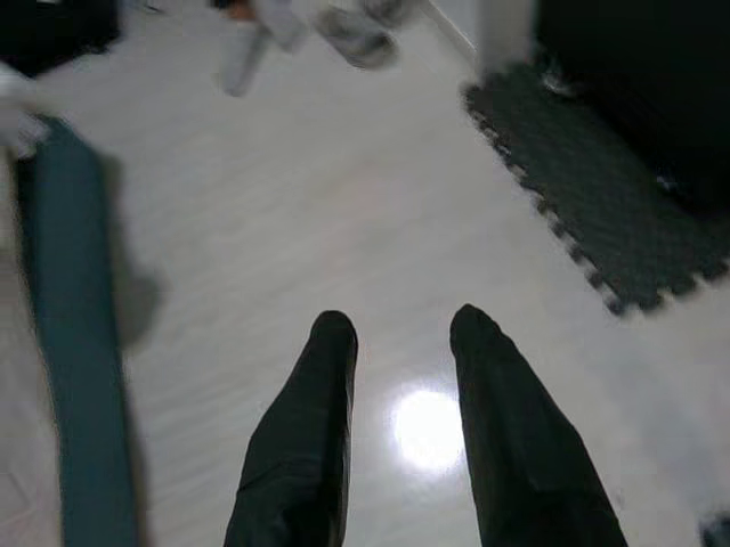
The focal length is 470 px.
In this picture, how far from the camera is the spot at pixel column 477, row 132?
Roughly 88.1 cm.

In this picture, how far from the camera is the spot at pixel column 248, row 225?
Roughly 90.4 cm.

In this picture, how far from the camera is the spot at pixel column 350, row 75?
Roughly 100.3 cm.

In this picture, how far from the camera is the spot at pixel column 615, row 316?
Roughly 68.6 cm.

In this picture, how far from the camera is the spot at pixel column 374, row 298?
Roughly 79.6 cm.

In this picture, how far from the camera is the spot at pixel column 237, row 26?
Roughly 109.2 cm.

